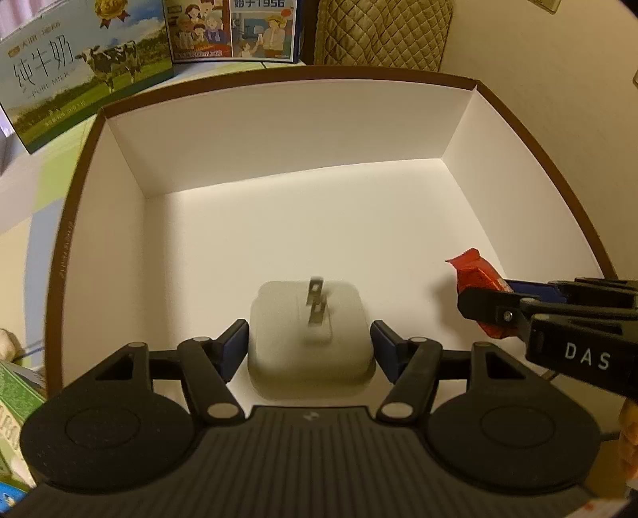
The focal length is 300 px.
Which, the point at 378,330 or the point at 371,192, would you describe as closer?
the point at 378,330

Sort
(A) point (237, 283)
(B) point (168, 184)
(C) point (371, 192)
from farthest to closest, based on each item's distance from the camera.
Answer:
(C) point (371, 192), (B) point (168, 184), (A) point (237, 283)

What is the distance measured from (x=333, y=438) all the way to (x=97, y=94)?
491 mm

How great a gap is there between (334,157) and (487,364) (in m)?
0.248

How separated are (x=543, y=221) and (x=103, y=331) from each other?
0.332 meters

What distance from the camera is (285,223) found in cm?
26.2

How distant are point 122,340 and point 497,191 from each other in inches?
13.34

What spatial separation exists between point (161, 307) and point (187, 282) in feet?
0.098

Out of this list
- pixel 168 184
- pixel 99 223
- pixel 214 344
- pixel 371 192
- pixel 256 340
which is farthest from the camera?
pixel 371 192

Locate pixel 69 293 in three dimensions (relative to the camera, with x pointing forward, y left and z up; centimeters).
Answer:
(11.1, 12.1, -1.9)

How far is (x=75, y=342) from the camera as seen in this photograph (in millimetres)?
106

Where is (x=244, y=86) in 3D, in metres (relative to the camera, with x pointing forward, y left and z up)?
(0.191, 0.050, 0.123)

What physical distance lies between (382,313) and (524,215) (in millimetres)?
161

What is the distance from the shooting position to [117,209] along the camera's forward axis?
0.188 meters

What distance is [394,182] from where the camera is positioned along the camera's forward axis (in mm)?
297

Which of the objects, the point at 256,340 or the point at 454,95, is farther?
the point at 454,95

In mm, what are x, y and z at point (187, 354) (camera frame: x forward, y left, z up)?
(87, 40, -33)

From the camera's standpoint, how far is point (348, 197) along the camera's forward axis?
0.281 meters

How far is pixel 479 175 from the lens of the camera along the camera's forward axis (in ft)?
0.880

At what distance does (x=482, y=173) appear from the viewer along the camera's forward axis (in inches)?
10.35

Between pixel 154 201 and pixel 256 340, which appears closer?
pixel 256 340

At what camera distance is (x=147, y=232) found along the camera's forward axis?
24.2cm

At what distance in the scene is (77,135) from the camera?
1.002 feet
